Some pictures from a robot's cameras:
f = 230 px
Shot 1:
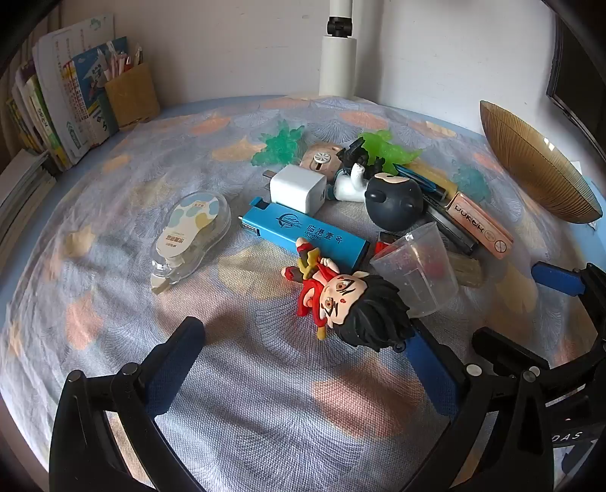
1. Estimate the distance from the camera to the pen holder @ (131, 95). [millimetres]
261 millimeters
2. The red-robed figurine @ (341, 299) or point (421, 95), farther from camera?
point (421, 95)
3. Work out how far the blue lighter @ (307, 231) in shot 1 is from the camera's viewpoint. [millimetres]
135 millimeters
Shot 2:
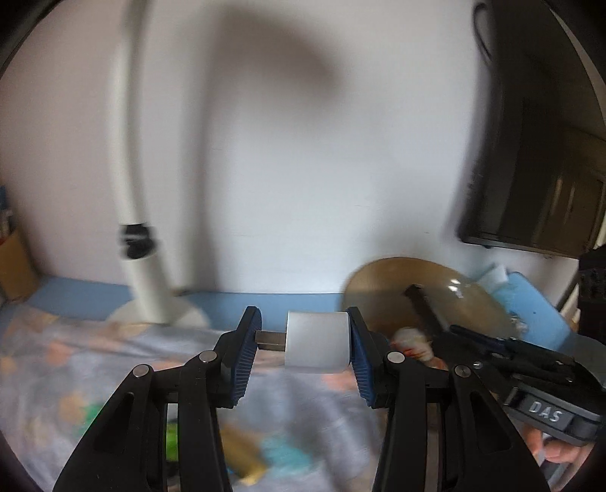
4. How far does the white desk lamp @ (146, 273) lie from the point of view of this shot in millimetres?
195 millimeters
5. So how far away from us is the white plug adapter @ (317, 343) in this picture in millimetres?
96 millimeters
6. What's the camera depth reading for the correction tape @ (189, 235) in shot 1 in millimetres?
129 millimeters
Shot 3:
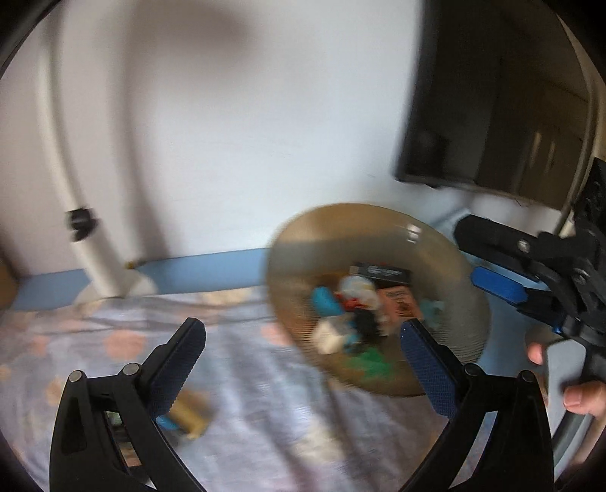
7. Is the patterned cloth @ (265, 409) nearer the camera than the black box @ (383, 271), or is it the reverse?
the patterned cloth
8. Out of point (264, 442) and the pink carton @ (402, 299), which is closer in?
point (264, 442)
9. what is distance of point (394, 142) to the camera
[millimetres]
270 millimeters
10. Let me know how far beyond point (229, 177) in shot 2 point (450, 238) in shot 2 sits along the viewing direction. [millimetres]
77 millimeters
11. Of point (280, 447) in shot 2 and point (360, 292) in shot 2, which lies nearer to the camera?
point (280, 447) in shot 2
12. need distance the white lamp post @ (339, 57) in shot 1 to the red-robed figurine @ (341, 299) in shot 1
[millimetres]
293 millimeters
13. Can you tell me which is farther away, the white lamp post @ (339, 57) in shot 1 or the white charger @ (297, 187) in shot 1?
the white lamp post
